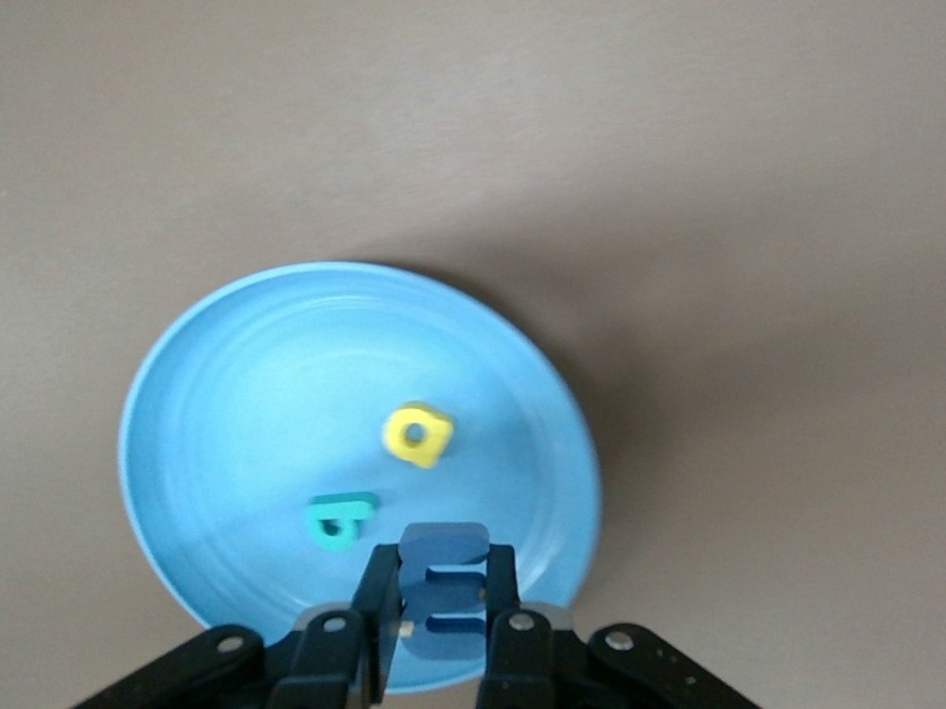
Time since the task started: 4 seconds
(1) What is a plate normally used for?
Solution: A plate is normally used for holding or serving food.
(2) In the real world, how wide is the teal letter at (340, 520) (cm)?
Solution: 2.5
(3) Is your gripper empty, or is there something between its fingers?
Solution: There is a blue piece between its fingers.
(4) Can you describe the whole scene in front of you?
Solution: A round blue plate sits on a plain beige-grey surface, with a yellow letter-shaped piece and a teal one lying on it. My black gripper reaches in from the bottom, with a blue piece between its fingers, and a soft shadow falls to the right of the plate.
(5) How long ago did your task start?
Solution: 4 seconds ago
